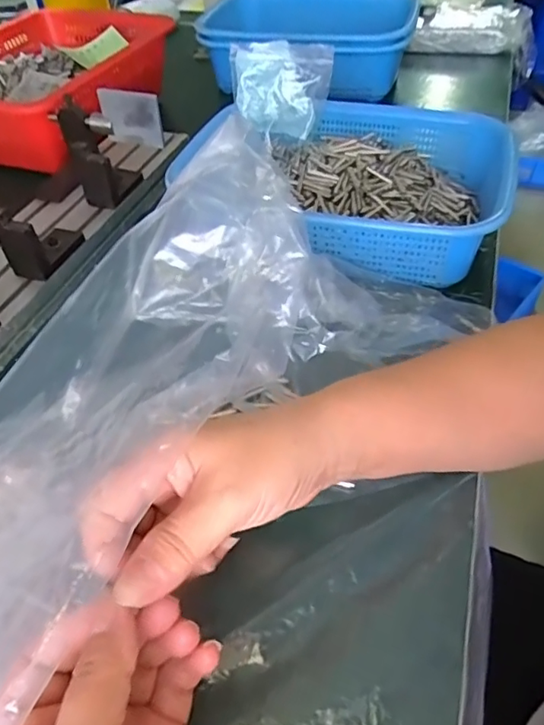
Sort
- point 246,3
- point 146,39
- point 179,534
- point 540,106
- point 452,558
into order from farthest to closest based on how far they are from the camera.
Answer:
point 540,106
point 246,3
point 146,39
point 452,558
point 179,534

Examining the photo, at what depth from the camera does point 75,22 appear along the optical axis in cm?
76.9

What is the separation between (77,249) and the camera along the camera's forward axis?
0.473m

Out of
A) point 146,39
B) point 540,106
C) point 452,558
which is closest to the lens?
point 452,558

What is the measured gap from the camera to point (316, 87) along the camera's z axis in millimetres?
516

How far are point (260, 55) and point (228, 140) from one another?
0.236 metres

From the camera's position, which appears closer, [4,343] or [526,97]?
[4,343]

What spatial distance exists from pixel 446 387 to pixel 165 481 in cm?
16.1

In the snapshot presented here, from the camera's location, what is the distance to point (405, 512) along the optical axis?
32.0 centimetres

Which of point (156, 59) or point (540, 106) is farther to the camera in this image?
point (540, 106)

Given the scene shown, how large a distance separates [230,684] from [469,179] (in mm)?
471

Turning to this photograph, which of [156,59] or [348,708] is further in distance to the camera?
[156,59]

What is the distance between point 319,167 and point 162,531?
36.2 cm

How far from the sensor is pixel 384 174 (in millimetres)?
479

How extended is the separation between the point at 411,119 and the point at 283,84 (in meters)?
0.130

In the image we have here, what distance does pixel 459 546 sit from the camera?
1.000 ft

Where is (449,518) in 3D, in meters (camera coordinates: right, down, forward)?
(0.103, 0.090, 0.318)

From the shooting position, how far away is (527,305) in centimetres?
145.8

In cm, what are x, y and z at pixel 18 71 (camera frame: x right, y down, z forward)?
(-32.0, -36.7, 67.4)

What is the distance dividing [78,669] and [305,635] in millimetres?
117

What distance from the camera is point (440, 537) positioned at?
1.015 ft

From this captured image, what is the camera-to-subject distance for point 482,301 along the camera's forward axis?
429 mm

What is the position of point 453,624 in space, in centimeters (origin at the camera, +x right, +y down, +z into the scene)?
(9.4, 13.5, 28.3)
